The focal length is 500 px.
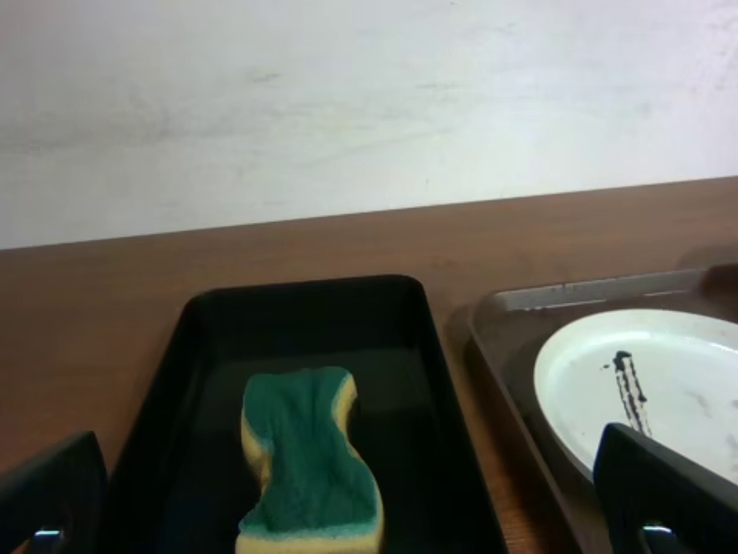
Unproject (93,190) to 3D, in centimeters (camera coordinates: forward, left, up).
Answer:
(58.6, 33.1, 10.4)

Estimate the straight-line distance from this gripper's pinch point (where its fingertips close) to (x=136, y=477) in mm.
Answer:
233

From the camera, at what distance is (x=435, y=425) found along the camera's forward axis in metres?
0.320

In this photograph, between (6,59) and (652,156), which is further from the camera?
(652,156)

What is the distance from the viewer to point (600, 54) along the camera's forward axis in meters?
0.564

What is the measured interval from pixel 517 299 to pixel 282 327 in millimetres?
197

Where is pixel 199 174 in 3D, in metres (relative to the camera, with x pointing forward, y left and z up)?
(0.590, 0.203, 0.122)

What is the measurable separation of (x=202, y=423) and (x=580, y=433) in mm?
242

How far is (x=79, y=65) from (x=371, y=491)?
53.0cm

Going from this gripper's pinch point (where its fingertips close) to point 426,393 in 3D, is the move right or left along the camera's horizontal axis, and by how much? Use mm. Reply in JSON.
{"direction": "right", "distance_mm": 43}

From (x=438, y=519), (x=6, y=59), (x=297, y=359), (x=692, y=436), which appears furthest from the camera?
(x=6, y=59)

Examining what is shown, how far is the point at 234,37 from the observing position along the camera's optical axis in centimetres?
52.2

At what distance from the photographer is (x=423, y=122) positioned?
585 mm

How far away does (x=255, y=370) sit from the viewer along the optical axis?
14.86 inches

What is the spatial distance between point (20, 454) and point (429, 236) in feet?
1.360

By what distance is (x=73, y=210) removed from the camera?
595 millimetres

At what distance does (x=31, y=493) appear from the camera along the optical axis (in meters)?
0.073

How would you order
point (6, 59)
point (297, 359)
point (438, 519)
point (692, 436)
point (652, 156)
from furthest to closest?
point (652, 156) > point (6, 59) > point (297, 359) > point (692, 436) > point (438, 519)

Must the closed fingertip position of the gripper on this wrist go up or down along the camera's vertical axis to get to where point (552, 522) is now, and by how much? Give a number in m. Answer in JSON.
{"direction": "down", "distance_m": 0.093}

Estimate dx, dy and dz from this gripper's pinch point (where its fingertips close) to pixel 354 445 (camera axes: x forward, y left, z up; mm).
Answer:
(215, 6, -71)

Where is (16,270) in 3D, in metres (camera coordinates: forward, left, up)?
(0.557, 0.406, 0.008)

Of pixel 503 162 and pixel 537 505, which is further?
pixel 503 162

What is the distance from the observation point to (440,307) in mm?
434

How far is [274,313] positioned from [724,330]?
0.334 metres

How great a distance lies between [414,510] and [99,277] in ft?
1.401

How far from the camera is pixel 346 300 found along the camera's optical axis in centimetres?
39.9
